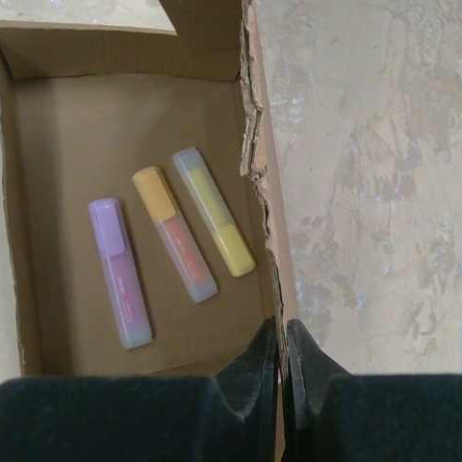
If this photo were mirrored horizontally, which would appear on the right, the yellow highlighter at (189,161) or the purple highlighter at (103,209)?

the purple highlighter

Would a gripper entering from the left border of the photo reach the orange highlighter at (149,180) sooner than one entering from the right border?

yes

